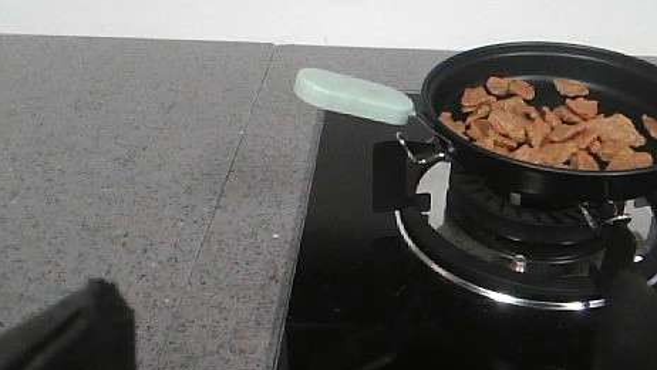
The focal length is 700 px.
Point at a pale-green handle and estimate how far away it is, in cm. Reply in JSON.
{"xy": [333, 91], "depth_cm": 34.6}
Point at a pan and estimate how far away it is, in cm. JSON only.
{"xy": [630, 87], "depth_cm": 44.8}
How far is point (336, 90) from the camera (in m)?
0.348
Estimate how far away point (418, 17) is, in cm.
66.5
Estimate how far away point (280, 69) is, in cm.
63.7
